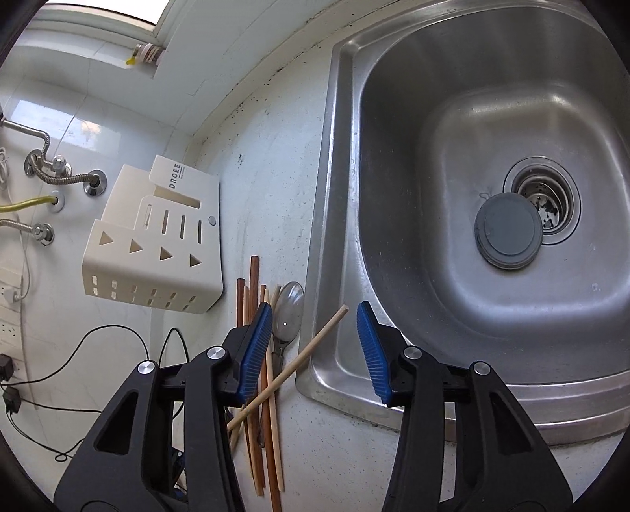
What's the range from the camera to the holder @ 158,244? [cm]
22.6

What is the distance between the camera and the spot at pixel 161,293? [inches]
8.8

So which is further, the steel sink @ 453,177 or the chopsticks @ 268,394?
steel sink

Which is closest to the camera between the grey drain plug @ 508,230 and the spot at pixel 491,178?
grey drain plug @ 508,230

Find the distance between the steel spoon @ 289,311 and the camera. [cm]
18.4

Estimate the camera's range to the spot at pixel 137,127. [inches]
17.2

